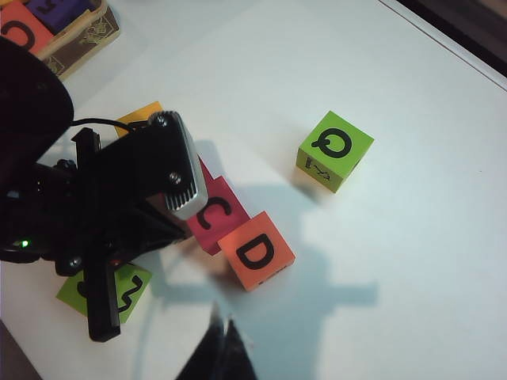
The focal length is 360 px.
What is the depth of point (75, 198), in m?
0.233
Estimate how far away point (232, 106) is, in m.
0.414
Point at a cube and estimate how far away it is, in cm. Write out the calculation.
Position in the image: (335, 146)
Edges: (313, 176), (350, 124)
Apparent span = sqrt((350 - 313)**2 + (176 - 124)**2) = 64 px
True span ~ 6.4 cm
Depth = focal length * true span / apparent span = 360 * 6.4 / 64 = 36.0 cm
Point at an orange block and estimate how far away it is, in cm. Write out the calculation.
Position in the image: (257, 252)
Edges: (239, 226), (272, 275)
Apparent span = sqrt((272 - 239)**2 + (275 - 226)**2) = 59 px
True span ~ 5.1 cm
Depth = focal length * true span / apparent span = 360 * 5.1 / 59 = 31.1 cm
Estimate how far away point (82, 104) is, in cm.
42.3
